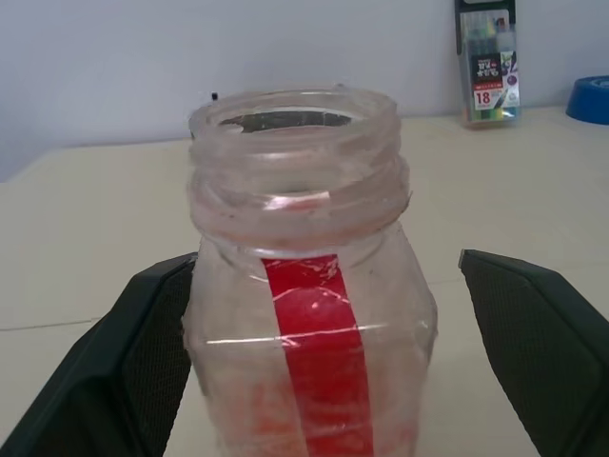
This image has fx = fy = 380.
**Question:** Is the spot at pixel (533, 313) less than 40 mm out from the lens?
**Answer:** No.

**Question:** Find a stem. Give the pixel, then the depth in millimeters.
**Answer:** Not in view.

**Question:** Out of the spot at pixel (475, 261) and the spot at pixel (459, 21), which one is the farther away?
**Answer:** spot at pixel (459, 21)

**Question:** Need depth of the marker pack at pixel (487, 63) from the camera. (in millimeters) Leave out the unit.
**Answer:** 507

